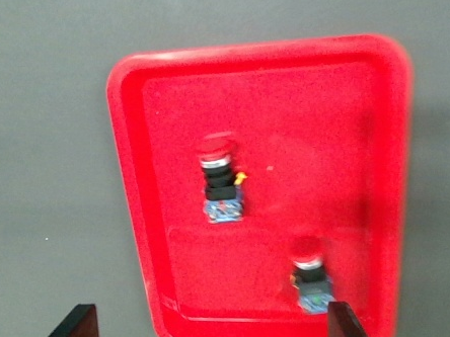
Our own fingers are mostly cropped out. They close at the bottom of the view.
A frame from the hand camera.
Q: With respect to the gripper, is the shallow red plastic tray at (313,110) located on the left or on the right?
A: Right
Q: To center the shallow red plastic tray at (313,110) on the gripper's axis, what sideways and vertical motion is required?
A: 3.1 inches to the right, 4.3 inches up
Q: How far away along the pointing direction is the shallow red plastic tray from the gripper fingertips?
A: Approximately 8.2 inches
